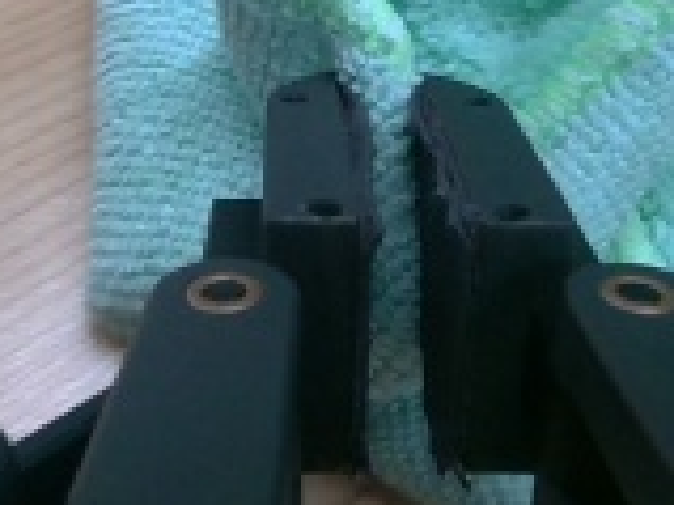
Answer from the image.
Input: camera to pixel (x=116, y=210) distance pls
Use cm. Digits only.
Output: 10.9
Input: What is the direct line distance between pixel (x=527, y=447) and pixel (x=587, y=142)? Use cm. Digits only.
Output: 4.3
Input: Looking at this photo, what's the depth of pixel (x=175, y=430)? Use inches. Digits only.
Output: 2.4
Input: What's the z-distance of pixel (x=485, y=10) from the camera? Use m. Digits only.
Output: 0.130
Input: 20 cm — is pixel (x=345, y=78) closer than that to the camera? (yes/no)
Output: Yes
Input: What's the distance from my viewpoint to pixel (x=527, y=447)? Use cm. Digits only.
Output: 8.7
